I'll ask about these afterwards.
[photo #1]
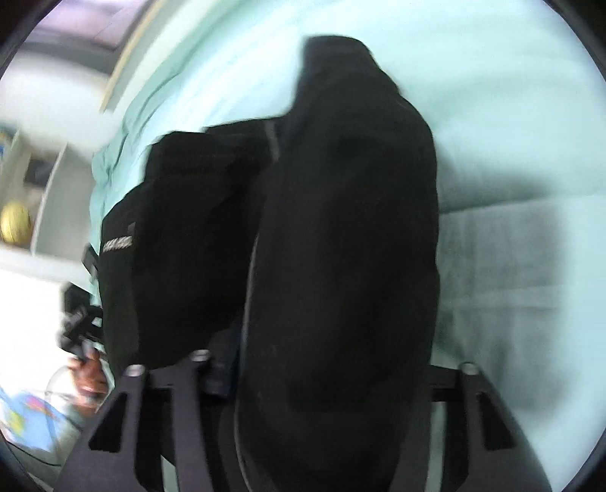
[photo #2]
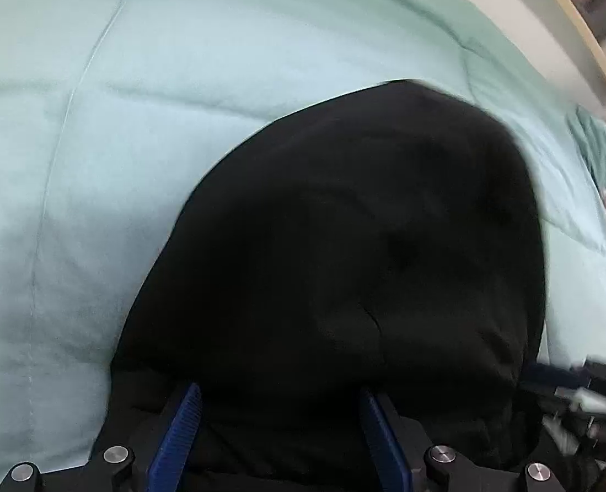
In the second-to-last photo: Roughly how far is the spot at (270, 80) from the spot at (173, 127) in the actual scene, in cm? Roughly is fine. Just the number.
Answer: 29
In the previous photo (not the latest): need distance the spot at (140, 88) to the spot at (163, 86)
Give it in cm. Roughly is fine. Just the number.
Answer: 19
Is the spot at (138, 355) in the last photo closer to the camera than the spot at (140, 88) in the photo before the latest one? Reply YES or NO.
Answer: YES.
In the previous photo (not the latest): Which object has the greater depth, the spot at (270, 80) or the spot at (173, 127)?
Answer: spot at (173, 127)
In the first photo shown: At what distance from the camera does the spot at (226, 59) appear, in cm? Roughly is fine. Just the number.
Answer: 30
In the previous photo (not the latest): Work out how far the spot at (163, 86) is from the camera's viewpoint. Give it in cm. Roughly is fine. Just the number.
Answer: 49
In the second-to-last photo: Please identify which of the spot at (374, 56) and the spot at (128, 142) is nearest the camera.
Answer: spot at (374, 56)
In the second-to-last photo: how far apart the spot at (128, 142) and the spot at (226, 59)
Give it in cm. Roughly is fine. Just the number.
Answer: 67
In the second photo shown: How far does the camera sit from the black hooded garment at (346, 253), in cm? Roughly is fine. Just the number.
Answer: 11
